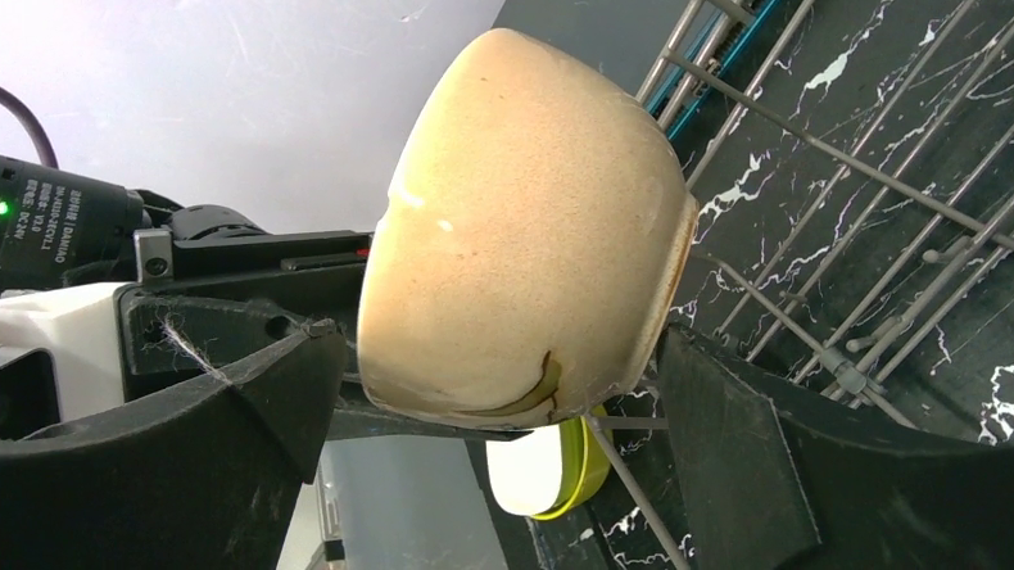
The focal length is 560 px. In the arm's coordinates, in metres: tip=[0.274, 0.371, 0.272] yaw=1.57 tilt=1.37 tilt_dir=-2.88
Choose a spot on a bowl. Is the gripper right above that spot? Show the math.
Bowl: pixel (534, 233)
Going straight down, the gripper lands at: (888, 399)
Gap right in the picture: about 0.036 m, after correcting for the viewing angle (in raw pixels, the point is left of the landing spot)
Gap up in the picture: about 0.012 m
Picture right, in the arm's axes = (cos(yaw), sin(yaw)) = (cos(1.57), sin(1.57)) = (0.001, 1.000)
Picture up, in the arm's axes = (-sin(yaw), cos(yaw)) = (-1.000, 0.001)
Move = gap right * picture right + gap up * picture up = 0.036 * (0.001, 1.000) + 0.012 * (-1.000, 0.001) = (-0.012, 0.036) m
Goal = tip + move = (0.274, 0.371) + (-0.012, 0.036) = (0.262, 0.407) m
Length of the move = sqrt((-0.012)^2 + 0.036^2) = 0.038 m
Lined up (within 0.02 m)? 0.038 >= 0.02, so no
